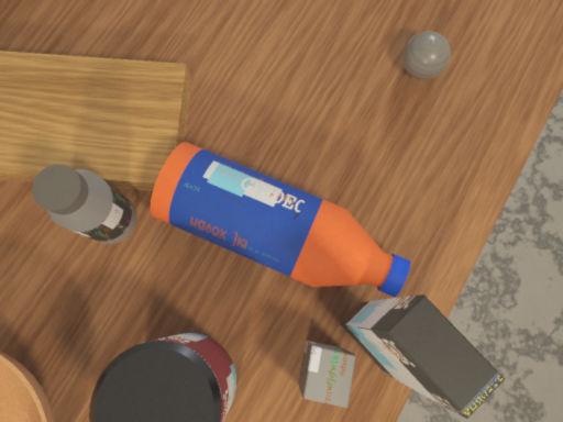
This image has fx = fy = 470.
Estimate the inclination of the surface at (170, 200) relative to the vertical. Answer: About 55 degrees.
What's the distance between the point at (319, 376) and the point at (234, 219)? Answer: About 5 inches.
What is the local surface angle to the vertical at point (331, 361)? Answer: About 90 degrees.
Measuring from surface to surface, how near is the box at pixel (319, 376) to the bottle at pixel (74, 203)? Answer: About 7 inches.
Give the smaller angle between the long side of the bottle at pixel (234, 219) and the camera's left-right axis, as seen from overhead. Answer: About 23 degrees.
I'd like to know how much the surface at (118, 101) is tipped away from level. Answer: About 0 degrees.
